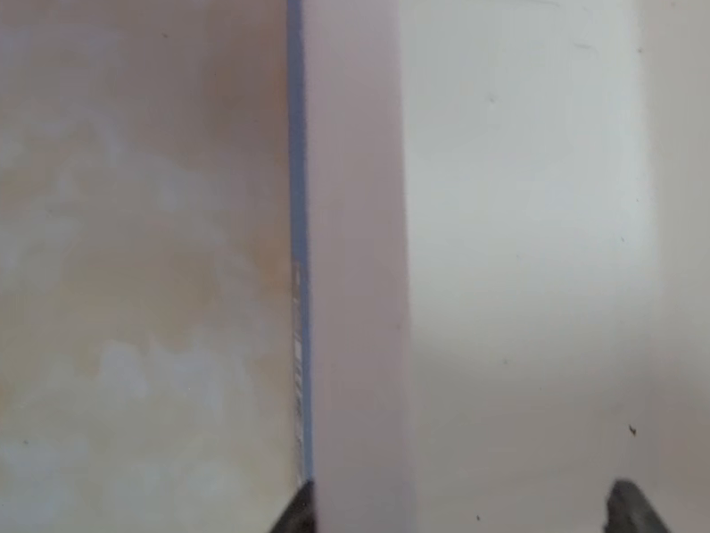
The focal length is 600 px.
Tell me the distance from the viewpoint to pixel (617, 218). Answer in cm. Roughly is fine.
Somewhere near 28 cm.
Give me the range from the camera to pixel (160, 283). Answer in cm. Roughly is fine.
The camera is 24 cm from pixel (160, 283).
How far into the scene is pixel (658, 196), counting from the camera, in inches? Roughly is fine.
I'd estimate 11 in.
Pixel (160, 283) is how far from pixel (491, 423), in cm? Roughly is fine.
My estimate is 15 cm.
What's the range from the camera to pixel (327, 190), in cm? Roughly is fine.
9 cm or so.
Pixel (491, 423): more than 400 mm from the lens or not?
nope
